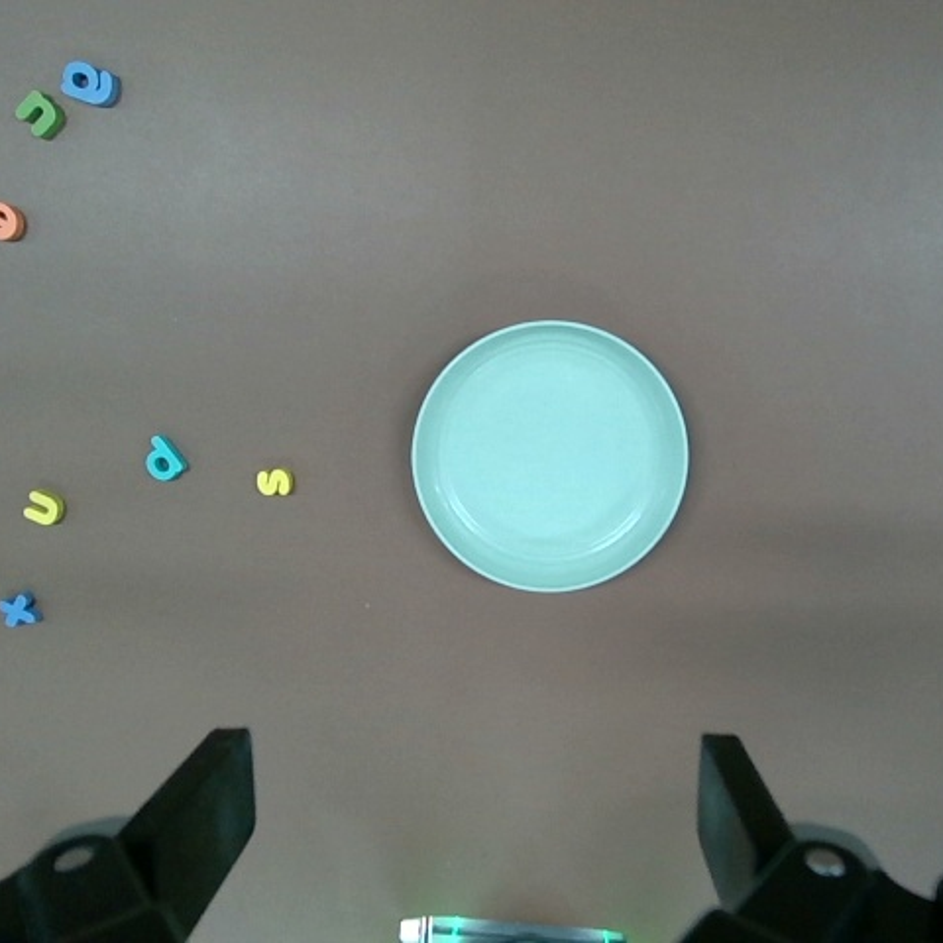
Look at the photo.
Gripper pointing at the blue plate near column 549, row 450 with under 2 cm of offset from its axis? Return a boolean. false
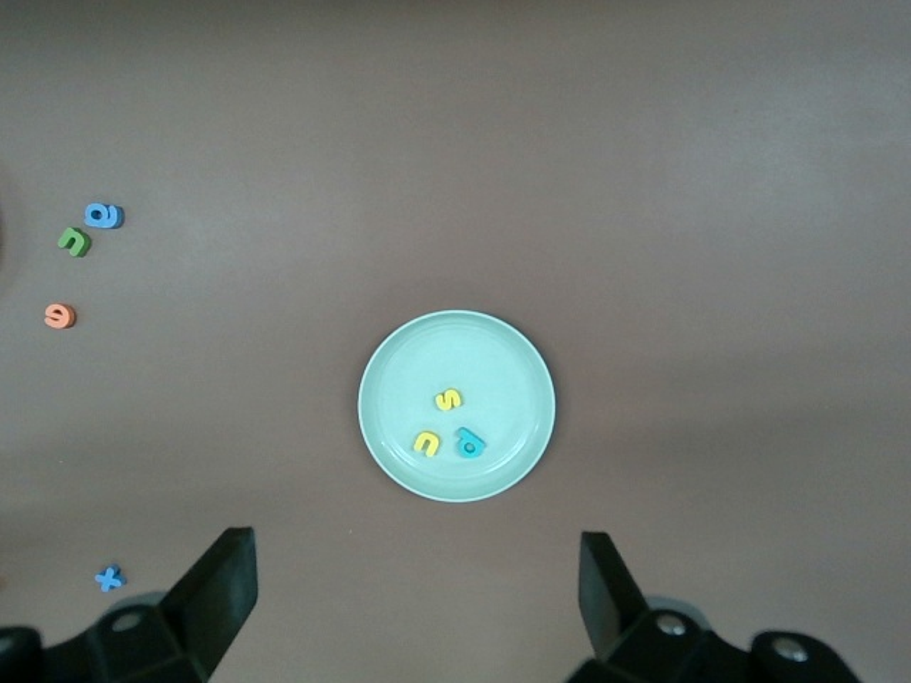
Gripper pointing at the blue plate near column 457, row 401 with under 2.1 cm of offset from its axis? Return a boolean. false
